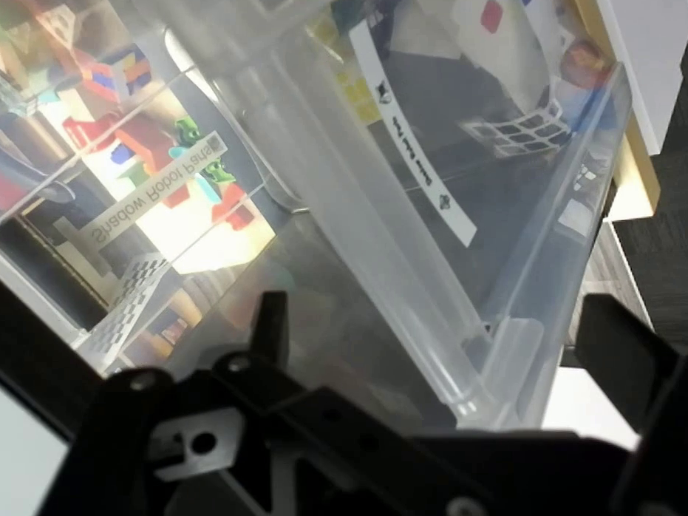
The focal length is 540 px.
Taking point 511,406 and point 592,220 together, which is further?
point 592,220

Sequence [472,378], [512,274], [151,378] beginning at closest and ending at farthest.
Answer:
[151,378]
[472,378]
[512,274]

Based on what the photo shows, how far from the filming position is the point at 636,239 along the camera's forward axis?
155.9 centimetres

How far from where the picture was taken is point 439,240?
208mm

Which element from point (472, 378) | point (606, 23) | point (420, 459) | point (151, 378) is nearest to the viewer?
point (420, 459)

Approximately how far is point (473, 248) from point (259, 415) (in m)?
0.14

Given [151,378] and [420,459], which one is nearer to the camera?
[420,459]

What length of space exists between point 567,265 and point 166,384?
200 mm

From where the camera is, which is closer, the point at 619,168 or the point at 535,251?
the point at 535,251

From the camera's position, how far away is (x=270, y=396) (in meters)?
0.10

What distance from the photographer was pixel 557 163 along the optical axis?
27.9cm

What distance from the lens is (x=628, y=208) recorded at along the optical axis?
0.46m

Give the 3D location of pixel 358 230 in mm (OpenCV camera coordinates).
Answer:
(4, -7, 144)

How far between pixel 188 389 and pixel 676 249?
1697 millimetres

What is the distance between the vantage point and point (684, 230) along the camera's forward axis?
1465mm

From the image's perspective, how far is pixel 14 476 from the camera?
147mm

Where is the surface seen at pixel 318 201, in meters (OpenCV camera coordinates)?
(-0.007, -0.015, 0.140)

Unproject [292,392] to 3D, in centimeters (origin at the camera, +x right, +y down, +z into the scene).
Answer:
(-1.0, 2.6, 10.4)

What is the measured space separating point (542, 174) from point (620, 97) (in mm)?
125

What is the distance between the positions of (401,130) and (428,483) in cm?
15.2

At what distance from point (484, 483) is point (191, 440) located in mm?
60

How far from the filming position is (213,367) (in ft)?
0.37

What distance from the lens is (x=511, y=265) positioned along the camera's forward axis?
0.22 metres
